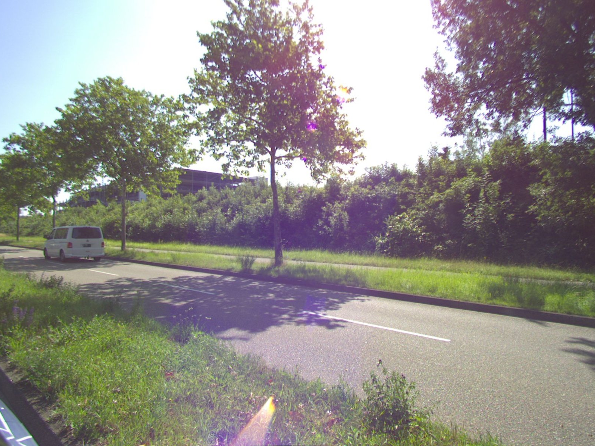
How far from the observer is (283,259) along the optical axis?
1450 centimetres

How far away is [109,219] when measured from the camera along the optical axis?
53522 millimetres

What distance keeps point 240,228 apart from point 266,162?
50.0 feet

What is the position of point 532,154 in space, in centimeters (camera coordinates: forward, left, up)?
(2297, -1430, 407)

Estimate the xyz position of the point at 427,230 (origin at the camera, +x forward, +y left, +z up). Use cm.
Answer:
(2302, -797, -48)

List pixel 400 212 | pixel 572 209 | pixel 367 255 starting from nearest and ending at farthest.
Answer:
pixel 572 209
pixel 367 255
pixel 400 212

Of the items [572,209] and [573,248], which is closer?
[572,209]

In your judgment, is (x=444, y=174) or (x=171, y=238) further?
(x=171, y=238)

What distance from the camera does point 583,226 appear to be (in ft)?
50.6

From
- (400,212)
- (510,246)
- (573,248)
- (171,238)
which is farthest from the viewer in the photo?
(171,238)

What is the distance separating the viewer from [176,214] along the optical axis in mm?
41008

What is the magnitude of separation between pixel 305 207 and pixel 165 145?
38.4 feet

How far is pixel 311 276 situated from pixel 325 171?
6.50 m

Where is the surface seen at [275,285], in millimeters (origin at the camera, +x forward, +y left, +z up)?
(11629, 707, -1914)

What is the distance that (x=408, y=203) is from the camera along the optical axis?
2701cm

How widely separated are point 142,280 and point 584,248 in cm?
1822

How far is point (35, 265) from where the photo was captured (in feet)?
59.4

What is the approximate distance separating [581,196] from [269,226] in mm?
20053

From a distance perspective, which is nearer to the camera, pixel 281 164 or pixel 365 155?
pixel 365 155

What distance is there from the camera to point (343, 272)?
41.0 feet

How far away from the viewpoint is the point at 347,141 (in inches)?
557

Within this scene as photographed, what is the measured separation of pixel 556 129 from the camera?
59.4ft

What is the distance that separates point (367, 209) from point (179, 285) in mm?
18094
